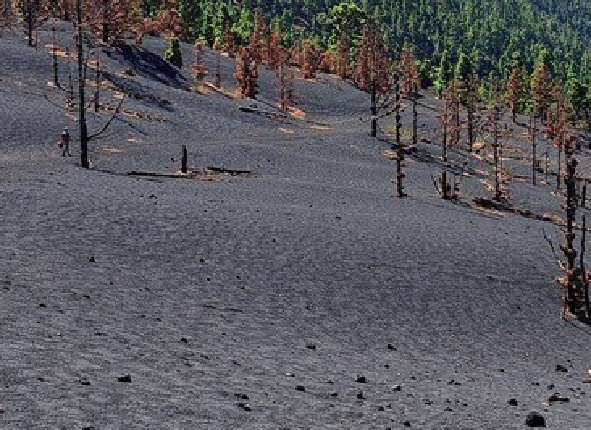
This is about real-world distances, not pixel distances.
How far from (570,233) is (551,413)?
14.6 m

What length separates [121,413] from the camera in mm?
15915

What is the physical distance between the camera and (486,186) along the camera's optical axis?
77.9 m

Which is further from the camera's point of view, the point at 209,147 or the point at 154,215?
the point at 209,147

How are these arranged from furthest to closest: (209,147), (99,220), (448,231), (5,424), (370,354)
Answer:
(209,147)
(448,231)
(99,220)
(370,354)
(5,424)

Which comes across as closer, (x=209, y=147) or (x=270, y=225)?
(x=270, y=225)

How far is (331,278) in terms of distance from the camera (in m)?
32.8

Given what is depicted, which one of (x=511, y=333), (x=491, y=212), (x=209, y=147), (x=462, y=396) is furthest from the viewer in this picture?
(x=209, y=147)

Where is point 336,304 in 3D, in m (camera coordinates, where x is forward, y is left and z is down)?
(29.73, -1.73, 3.57)

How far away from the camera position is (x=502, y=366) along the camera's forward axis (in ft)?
83.3

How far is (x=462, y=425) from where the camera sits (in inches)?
659

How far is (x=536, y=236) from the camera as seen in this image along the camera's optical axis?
5129 centimetres

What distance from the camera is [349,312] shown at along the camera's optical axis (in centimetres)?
2904

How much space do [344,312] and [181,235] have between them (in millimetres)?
10676

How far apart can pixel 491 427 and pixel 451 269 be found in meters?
20.9

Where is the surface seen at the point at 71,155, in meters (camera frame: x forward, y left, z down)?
(65.12, 18.80, -5.19)

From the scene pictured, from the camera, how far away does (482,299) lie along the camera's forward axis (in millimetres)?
33595

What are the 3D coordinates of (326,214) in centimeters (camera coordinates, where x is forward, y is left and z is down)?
(4693, -211, -7)

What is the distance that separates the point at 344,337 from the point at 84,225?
49.0ft

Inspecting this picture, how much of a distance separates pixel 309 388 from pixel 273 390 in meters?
1.04

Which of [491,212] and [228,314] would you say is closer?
[228,314]

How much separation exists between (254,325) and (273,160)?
47.8 meters

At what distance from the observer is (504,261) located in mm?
40263
